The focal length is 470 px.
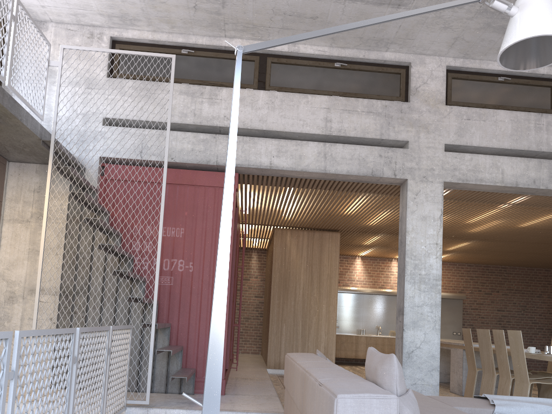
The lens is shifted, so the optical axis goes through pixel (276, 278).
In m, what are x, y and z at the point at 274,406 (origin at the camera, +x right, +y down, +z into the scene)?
(-0.02, 1.56, 5.77)

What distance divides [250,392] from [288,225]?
4664mm

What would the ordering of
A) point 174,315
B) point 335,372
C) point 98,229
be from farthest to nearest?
point 174,315
point 98,229
point 335,372

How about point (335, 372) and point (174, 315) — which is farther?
point (174, 315)

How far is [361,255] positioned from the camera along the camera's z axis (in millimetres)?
14288

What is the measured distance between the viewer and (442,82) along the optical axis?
6.90m

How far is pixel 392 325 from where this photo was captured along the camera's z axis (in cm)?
1410

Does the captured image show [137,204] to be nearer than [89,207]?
No

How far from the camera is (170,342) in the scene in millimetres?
6448

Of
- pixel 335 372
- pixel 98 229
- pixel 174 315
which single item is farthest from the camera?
pixel 174 315

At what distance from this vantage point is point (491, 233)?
33.3ft

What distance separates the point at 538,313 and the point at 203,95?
12931mm

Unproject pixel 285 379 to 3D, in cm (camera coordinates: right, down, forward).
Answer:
(11, 108, 505)

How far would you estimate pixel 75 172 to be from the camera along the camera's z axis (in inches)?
221

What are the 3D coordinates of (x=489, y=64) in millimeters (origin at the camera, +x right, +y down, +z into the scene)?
(3143, -3144, 6969)

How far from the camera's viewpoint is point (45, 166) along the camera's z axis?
6429 millimetres

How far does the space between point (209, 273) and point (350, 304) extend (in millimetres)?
8188

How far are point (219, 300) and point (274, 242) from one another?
7922 mm

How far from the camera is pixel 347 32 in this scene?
6483 mm

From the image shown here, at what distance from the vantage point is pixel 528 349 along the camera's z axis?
262 inches

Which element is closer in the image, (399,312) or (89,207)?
(89,207)

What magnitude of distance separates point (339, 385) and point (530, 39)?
2.54 meters

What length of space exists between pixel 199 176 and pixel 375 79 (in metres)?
2.96
